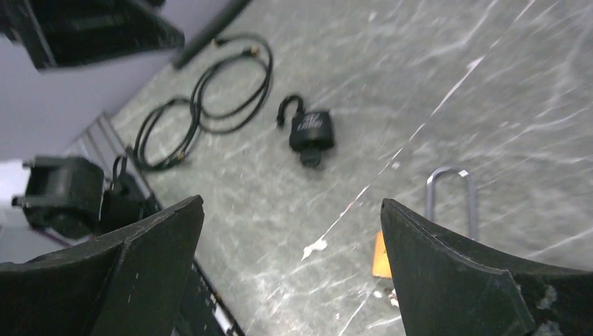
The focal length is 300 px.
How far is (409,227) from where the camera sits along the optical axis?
0.109 m

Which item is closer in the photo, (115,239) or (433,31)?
(115,239)

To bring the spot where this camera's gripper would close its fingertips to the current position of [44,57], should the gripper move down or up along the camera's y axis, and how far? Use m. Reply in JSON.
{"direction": "up", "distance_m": 0.082}

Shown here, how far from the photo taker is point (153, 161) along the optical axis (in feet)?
1.675

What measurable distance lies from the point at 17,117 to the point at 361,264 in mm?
645

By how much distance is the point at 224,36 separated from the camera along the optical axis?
0.589m

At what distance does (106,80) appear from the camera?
59.7 cm

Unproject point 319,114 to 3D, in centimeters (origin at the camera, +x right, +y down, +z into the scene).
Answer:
(2.2, -6.7, 39.4)

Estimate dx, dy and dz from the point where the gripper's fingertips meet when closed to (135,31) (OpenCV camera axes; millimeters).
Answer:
(-104, -107, 49)

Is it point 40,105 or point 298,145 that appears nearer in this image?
point 298,145

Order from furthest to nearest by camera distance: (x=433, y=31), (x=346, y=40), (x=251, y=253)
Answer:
1. (x=346, y=40)
2. (x=433, y=31)
3. (x=251, y=253)

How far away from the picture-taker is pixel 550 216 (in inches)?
10.91

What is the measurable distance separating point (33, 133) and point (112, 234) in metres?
0.660

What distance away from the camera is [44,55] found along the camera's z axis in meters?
0.174

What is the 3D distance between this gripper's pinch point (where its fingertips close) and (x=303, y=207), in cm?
22.6

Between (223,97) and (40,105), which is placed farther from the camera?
(40,105)

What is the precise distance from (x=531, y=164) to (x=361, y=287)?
0.211 m

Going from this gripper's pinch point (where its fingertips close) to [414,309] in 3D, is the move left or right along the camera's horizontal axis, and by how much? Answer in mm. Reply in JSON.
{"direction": "right", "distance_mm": 45}

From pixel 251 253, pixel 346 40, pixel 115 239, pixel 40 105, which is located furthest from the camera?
pixel 40 105

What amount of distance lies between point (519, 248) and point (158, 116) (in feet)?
1.868

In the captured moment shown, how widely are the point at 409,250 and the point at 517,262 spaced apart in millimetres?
37

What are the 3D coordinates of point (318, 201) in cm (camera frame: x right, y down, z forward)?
(2.0, 4.3, 36.8)

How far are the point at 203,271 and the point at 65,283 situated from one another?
349mm

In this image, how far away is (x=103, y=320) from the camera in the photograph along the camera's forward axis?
76 mm

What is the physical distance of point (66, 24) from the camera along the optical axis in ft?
0.575

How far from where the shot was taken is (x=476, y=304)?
0.066 meters

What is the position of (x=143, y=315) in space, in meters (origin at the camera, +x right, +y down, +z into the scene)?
(-0.050, 0.047, 0.095)
